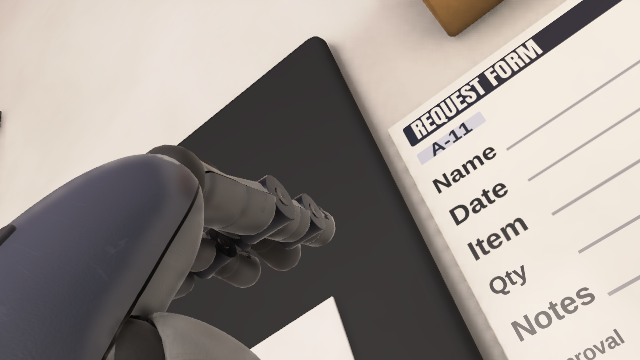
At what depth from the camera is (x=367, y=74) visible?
526 mm

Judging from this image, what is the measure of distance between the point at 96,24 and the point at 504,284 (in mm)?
788

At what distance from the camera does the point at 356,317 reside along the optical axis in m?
0.392

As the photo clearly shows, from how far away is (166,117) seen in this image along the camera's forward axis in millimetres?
689

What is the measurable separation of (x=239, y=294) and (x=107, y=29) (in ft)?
1.950

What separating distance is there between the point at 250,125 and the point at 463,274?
25.0 centimetres

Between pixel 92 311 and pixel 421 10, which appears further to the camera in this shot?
pixel 421 10

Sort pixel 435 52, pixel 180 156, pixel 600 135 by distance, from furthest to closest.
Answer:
pixel 435 52
pixel 600 135
pixel 180 156

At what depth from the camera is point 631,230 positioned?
338 millimetres

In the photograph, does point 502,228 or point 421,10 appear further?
point 421,10

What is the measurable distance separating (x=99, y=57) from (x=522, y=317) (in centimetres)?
72.4

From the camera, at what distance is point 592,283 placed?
337 mm

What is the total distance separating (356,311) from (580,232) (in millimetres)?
145

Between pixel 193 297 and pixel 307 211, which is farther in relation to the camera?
pixel 193 297

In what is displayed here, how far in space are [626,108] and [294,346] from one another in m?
0.259

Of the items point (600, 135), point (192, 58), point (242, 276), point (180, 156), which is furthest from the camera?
point (192, 58)

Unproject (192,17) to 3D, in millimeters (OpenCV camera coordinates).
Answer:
(-160, -204, 761)

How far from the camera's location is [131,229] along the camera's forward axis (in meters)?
0.107

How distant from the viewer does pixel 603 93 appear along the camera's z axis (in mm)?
385

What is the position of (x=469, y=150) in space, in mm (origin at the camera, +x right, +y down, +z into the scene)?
(105, -21, 425)

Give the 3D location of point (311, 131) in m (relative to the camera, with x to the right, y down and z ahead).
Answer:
(-0.007, -0.040, 0.498)

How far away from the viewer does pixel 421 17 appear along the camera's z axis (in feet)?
1.701

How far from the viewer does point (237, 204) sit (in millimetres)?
159
